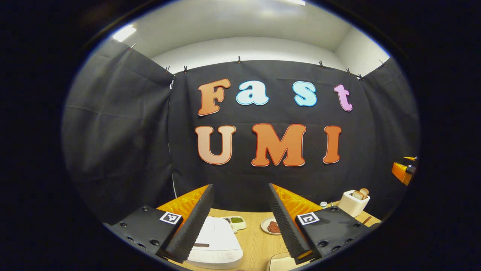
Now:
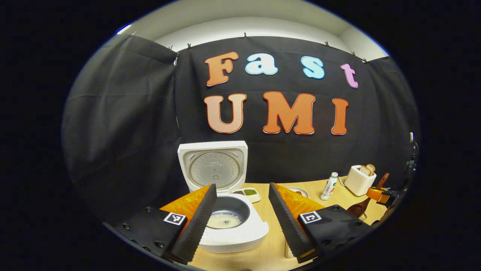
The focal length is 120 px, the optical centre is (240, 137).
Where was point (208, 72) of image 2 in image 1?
[201, 100]
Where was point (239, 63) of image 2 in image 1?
[230, 92]
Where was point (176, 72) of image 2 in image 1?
[171, 97]
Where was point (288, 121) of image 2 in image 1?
[277, 154]
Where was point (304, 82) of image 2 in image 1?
[295, 111]
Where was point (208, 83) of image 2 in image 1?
[199, 113]
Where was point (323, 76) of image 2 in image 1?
[315, 103]
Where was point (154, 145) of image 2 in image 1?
[144, 169]
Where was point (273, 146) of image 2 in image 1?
[261, 179]
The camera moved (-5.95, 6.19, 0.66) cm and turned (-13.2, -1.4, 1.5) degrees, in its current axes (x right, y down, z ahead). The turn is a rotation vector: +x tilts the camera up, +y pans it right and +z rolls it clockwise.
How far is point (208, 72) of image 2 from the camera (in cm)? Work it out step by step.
Same point in image 1: (201, 100)
Lens distortion: too large to triangulate
Depth ≈ 85.8 cm
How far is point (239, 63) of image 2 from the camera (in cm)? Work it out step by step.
Same point in image 1: (230, 92)
Lens distortion: too large to triangulate
Depth ≈ 78.7 cm
